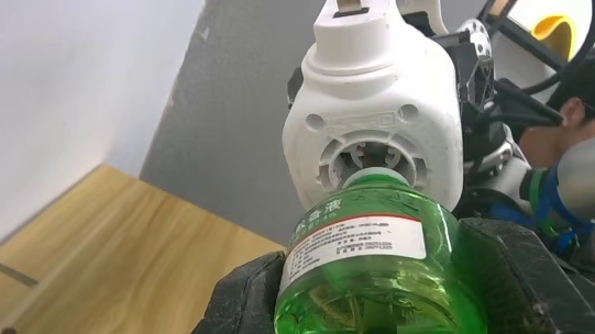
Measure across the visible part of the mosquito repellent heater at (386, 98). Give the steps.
True size ≈ 4.7 cm
Opposite edges: (294, 98), (458, 98)
Apparent size = 458 − 294 = 164 px
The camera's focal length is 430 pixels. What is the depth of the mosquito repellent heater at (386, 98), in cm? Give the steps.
Depth = focal length × true size ÷ apparent size = 430 × 4.7 ÷ 164 = 12.3 cm
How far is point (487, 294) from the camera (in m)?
0.083
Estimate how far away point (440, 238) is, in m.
0.088
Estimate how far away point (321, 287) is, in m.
0.081
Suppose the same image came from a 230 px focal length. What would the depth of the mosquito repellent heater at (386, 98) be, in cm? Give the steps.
Depth = focal length × true size ÷ apparent size = 230 × 4.7 ÷ 164 = 6.6 cm
